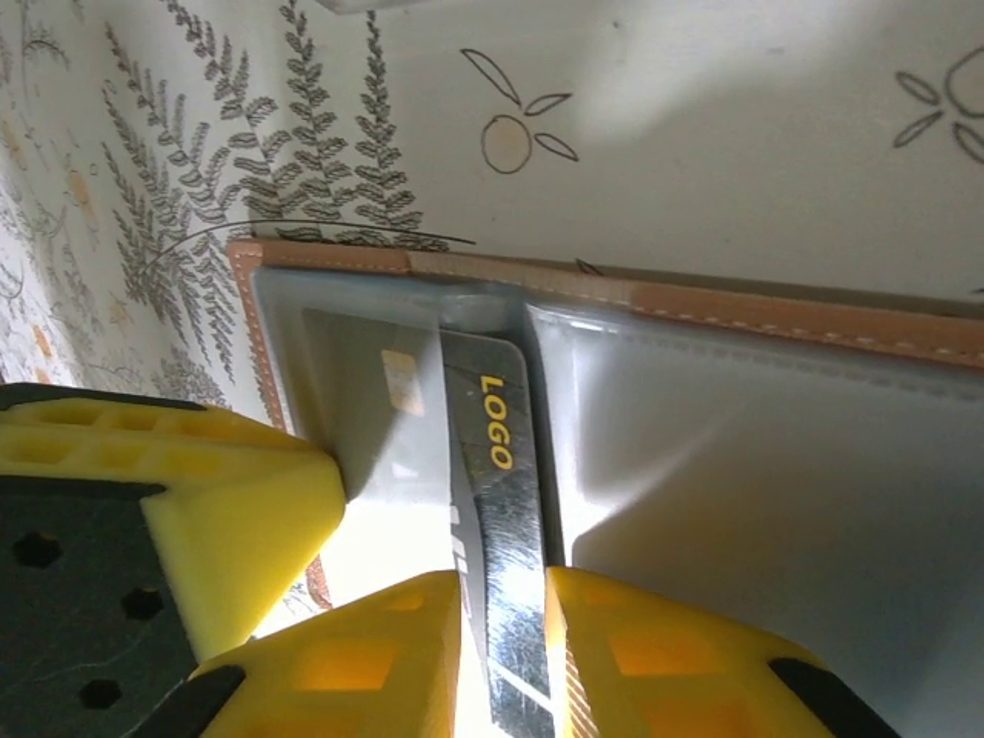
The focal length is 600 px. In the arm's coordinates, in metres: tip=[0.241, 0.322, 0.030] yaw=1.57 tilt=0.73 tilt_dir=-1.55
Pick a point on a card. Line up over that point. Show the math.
Card: at (495, 446)
Where the gripper would land: (537, 567)
Gap right in the image ≈ -0.008 m
Gap up in the image ≈ 0.021 m
Image right, in the arm's axes = (cos(yaw), sin(yaw)) = (cos(1.57), sin(1.57)) = (0.001, 1.000)
Image up, in the arm's axes = (-sin(yaw), cos(yaw)) = (-1.000, 0.001)
Move = gap right · image right + gap up · image up = -0.008 · (0.001, 1.000) + 0.021 · (-1.000, 0.001) = (-0.021, -0.008) m
Target = tip + move = (0.241, 0.322) + (-0.021, -0.008) = (0.220, 0.314) m
Distance to move = √((-0.021)² + (-0.008)²) = 0.022 m
Lined up before the move (within 0.02 m)? 0.022 ≥ 0.02, so no
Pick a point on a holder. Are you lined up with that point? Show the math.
Holder: at (769, 315)
Where the gripper would land: (537, 567)
Gap right in the image ≈ 0.026 m
Gap up in the image ≈ 0.048 m
Image right, in the arm's axes = (cos(yaw), sin(yaw)) = (cos(1.57), sin(1.57)) = (0.001, 1.000)
Image up, in the arm's axes = (-sin(yaw), cos(yaw)) = (-1.000, 0.001)
Move = gap right · image right + gap up · image up = 0.026 · (0.001, 1.000) + 0.048 · (-1.000, 0.001) = (-0.048, 0.026) m
Target = tip + move = (0.241, 0.322) + (-0.048, 0.026) = (0.193, 0.348) m
Distance to move = √((-0.048)² + 0.026²) = 0.055 m
Lined up (within 0.02 m)? 0.055 ≥ 0.02, so no
